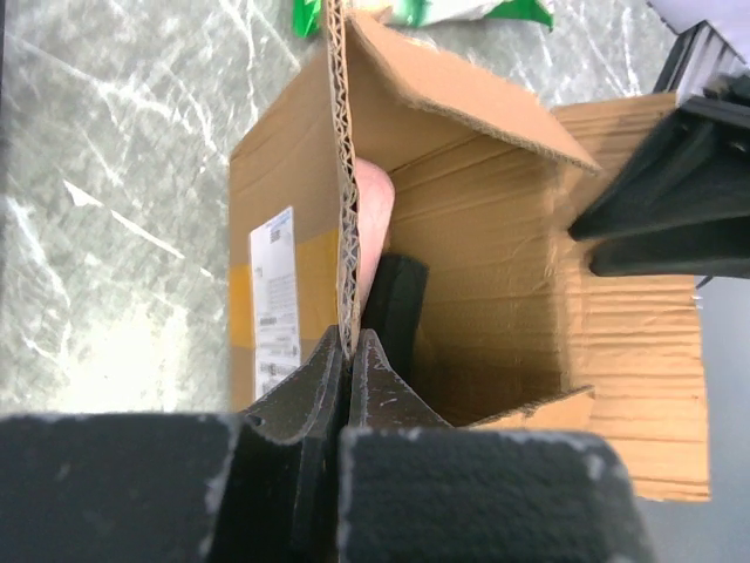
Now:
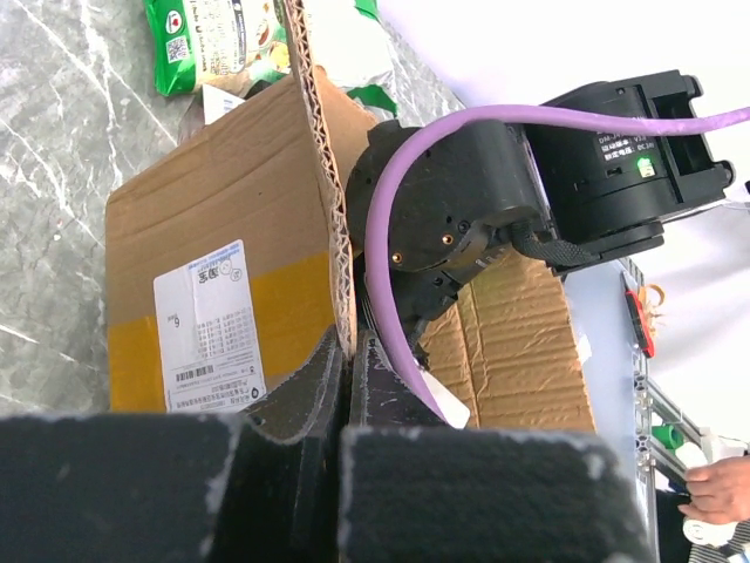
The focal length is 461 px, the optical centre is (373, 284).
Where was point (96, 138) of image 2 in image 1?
[238, 77]
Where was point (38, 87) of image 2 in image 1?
[193, 33]
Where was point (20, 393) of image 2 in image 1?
[171, 297]
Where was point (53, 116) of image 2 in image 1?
[203, 59]
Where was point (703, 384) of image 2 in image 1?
out of view
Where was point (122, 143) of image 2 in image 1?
[259, 81]
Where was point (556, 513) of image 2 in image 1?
on the gripper
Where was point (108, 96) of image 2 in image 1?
[250, 36]
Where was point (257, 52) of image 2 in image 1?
out of view
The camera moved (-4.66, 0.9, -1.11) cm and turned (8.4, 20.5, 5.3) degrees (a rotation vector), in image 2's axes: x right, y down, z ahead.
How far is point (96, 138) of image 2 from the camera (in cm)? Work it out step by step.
Same point in image 1: (238, 77)
Lens distortion: small
Without the rotation = (238, 77) rotated by (-8.4, -20.5, -5.3) degrees = (23, 145)
Shift in x = 23 - 96 = -73 px
Pixels from centre = 23 - 373 = -350 px
Depth = (focal length * move right - pixels from centre * move ahead) / shift = (461 * (-4.66) - (-350) * (-1.11)) / (-73) = (-2148.26 - 388.5) / (-73) = -2536.76 / (-73) = 34.8 cm
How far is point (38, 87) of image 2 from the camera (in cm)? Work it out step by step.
Same point in image 1: (193, 33)
Lens distortion: small
Without the rotation = (193, 33) rotated by (-8.4, -20.5, -5.3) degrees = (-41, 94)
Shift in x = -41 - 38 = -79 px
Pixels from centre = -41 - 373 = -414 px
Depth = (focal length * move right - pixels from centre * move ahead) / shift = (461 * (-4.66) - (-414) * (-1.11)) / (-79) = (-2148.26 - 459.54) / (-79) = -2607.8 / (-79) = 33.0 cm
